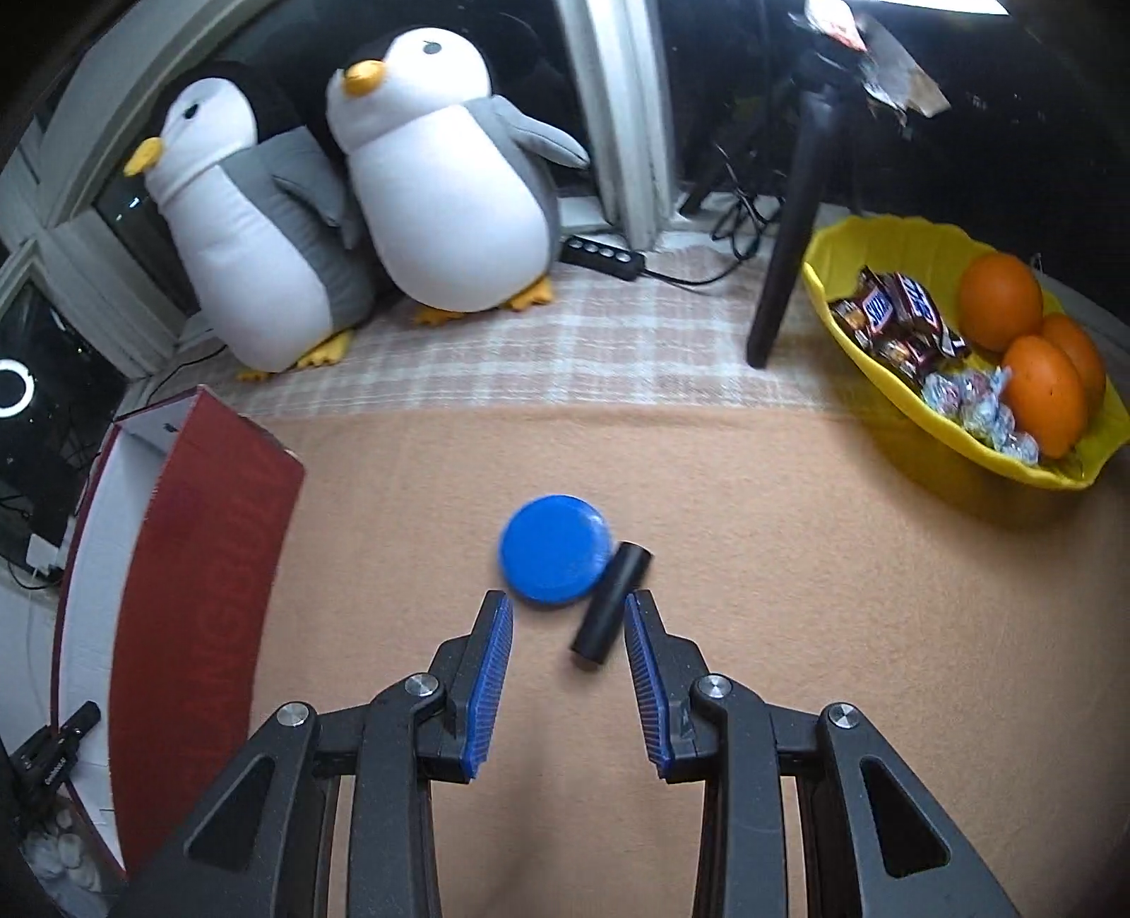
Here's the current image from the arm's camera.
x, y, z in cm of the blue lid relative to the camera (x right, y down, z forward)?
(-0.5, 2.6, 18.8)
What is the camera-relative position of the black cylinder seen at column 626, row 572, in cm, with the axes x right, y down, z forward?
(2.4, 3.4, 17.7)
